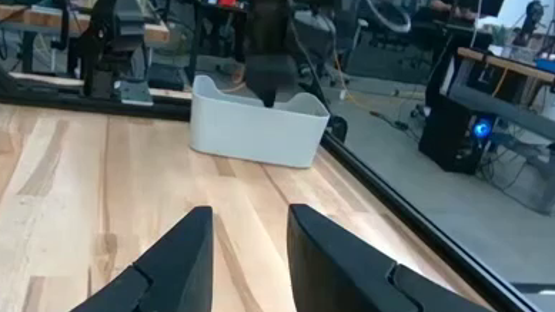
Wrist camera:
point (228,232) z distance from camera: 467 millimeters
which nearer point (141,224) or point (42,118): point (141,224)
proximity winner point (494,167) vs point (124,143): point (124,143)
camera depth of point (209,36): 4628 millimeters
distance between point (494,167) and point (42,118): 3555 millimeters
